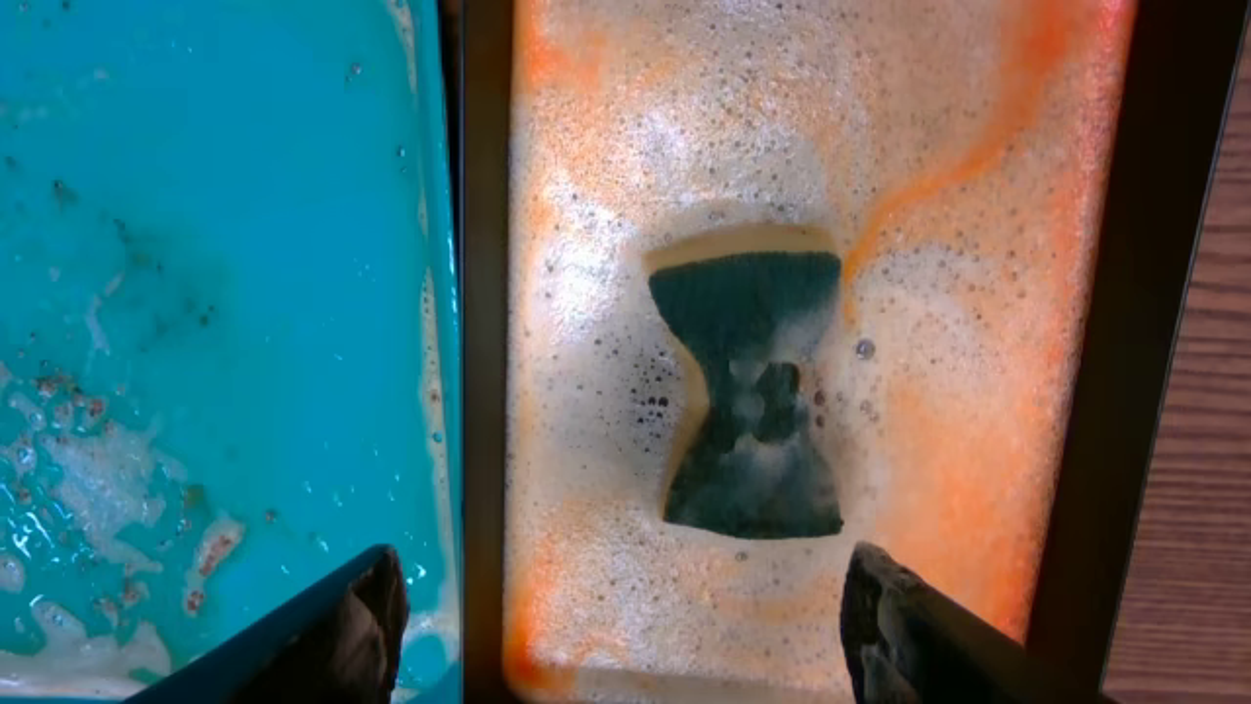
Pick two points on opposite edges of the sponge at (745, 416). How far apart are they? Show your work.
Real size ≈ 8.5 cm
Endpoints: (744, 253), (746, 536)
Size in the image = √((746 - 744)² + (536 - 253)²) = 283 px
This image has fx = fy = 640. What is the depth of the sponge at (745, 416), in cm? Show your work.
Distance from the camera = focal length · real size / size in the image = 640 · 8.5 / 283 = 19.2 cm
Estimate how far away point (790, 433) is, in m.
0.188
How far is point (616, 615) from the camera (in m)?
0.219
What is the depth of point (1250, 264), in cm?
19.5
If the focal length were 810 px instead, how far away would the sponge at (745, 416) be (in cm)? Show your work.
Distance from the camera = focal length · real size / size in the image = 810 · 8.5 / 283 = 24.3 cm
